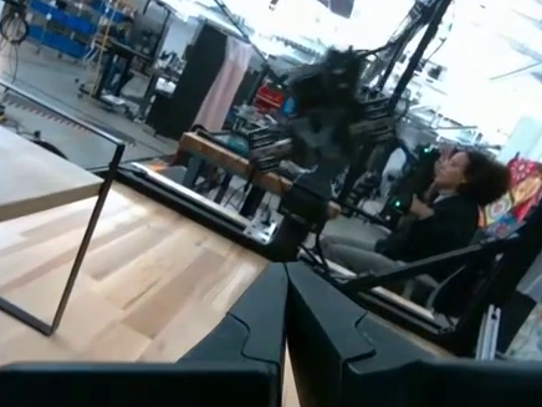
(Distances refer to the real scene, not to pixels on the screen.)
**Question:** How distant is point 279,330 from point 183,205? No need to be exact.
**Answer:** I'd say 29 in.

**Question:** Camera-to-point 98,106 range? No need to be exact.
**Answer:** About 192 in from the camera.

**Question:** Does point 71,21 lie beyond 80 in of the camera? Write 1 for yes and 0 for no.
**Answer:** 1

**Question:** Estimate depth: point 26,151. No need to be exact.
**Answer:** About 11 in.

